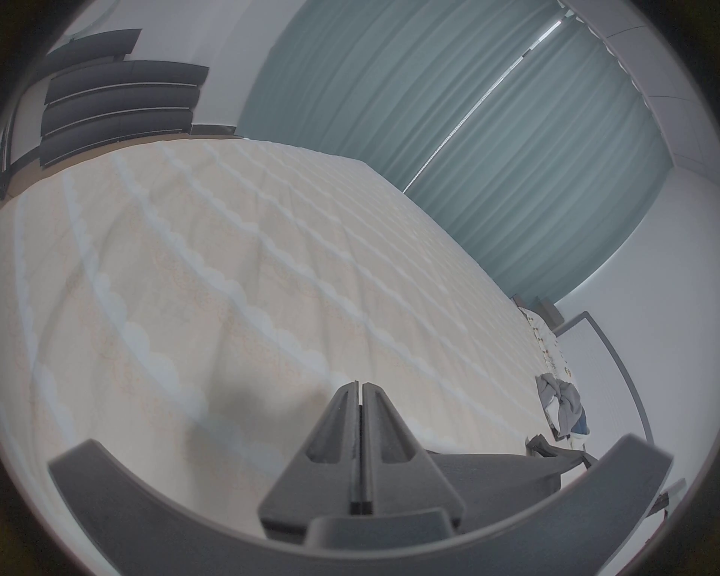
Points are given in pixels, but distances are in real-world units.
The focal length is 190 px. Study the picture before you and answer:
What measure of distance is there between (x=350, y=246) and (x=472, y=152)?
1.334m

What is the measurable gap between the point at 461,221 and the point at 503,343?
107.6 cm

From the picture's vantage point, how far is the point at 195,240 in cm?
14.6

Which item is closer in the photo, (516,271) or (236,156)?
(236,156)

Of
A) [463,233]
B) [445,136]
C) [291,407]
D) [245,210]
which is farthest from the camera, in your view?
[463,233]

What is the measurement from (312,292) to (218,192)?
18.4 cm

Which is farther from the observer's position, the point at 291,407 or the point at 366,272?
the point at 366,272

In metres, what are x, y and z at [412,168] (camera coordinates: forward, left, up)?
(1.186, -0.372, 0.827)

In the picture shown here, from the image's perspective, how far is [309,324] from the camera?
0.550 feet

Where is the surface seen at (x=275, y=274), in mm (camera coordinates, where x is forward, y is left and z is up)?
(180, 80, 13)

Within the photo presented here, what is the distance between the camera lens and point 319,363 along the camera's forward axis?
14.9 cm

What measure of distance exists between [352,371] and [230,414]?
101mm

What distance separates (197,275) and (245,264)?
0.150ft

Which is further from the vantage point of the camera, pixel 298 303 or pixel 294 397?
pixel 298 303

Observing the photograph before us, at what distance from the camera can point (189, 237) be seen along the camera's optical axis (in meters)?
0.144

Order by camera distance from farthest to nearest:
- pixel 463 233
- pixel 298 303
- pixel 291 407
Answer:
1. pixel 463 233
2. pixel 298 303
3. pixel 291 407

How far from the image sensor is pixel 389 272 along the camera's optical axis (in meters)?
0.311

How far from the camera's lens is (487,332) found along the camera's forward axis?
1.415ft

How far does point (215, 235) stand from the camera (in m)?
0.163

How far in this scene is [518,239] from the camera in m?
1.181

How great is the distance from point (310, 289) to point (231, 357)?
3.96 inches

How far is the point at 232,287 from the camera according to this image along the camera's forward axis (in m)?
0.144

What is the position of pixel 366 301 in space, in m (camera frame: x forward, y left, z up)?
(0.234, -0.010, -0.016)
